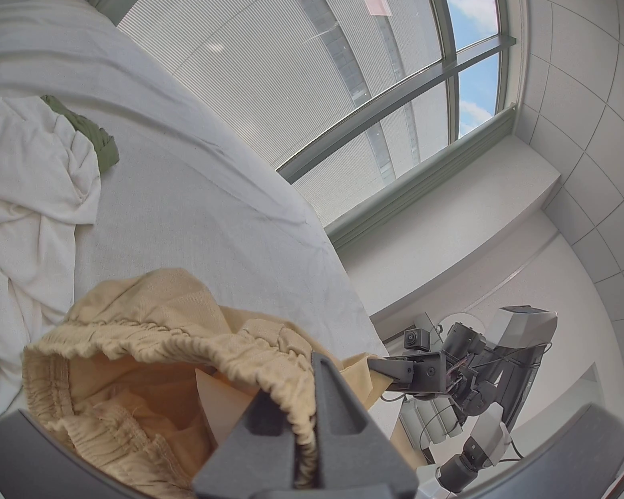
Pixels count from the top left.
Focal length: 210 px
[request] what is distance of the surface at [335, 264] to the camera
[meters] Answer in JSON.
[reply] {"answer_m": 1.169}
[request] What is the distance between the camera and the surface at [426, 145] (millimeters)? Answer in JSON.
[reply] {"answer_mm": 1669}
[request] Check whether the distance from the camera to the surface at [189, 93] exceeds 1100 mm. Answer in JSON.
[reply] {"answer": false}
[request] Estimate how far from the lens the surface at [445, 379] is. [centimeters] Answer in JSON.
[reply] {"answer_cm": 19.9}
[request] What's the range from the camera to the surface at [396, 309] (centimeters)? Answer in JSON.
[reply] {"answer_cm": 219.0}
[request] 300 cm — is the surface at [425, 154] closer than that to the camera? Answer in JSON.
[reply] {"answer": true}
